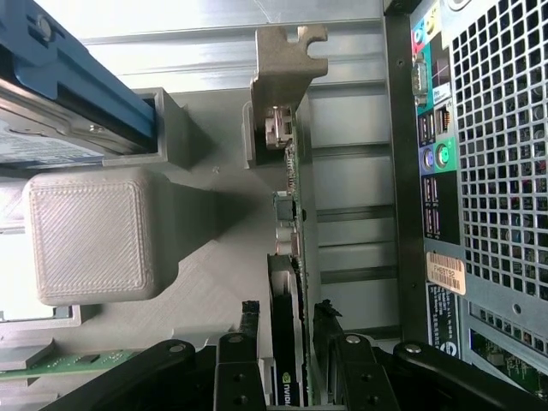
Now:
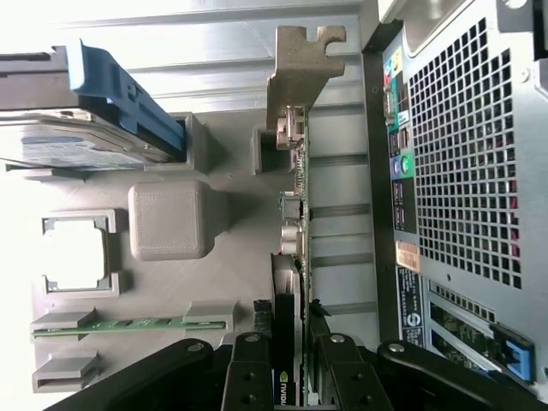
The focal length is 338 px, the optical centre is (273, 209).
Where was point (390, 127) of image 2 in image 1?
[421, 108]
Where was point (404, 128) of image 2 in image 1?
[442, 108]
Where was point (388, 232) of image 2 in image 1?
[416, 241]
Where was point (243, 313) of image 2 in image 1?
hidden
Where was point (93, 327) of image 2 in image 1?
[48, 367]
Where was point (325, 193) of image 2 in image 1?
[335, 191]
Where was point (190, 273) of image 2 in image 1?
[169, 293]
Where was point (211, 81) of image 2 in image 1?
[193, 54]
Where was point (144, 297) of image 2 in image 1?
[114, 325]
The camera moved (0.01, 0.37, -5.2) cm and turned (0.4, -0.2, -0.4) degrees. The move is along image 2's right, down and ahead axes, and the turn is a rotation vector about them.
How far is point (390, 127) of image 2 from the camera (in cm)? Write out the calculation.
In image 1: (421, 108)
Lens distortion: small
Without the rotation = (421, 108) rotated by (-0.4, 0.2, 0.4) degrees = (423, 111)
Shift in x = 423 - 390 = 33 px
Pixels from centre = 423 - 273 = 150 px
Depth = (focal length * move right - pixels from centre * move ahead) / shift = (338 * 0.01 - 150 * (-5.2)) / 33 = (3.38 - (-780)) / 33 = 783.38 / 33 = 23.7 cm
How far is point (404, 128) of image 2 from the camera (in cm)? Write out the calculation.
In image 1: (442, 108)
Lens distortion: small
Without the rotation = (442, 108) rotated by (-0.4, 0.2, 0.4) degrees = (444, 112)
Shift in x = 444 - 404 = 40 px
Pixels from centre = 444 - 273 = 171 px
Depth = (focal length * move right - pixels from centre * move ahead) / shift = (338 * 0.01 - 171 * (-5.2)) / 40 = (3.38 - (-889.2)) / 40 = 892.58 / 40 = 22.3 cm
